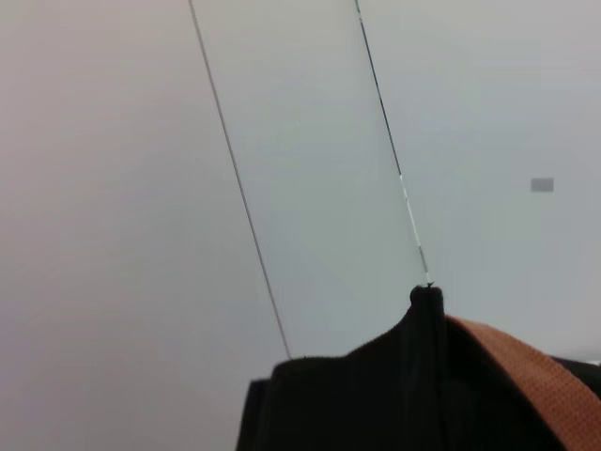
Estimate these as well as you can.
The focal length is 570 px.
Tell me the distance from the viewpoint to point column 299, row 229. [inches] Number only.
26.4
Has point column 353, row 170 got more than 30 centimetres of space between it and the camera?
yes
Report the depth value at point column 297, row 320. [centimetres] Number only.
63.3
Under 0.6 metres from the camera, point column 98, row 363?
yes
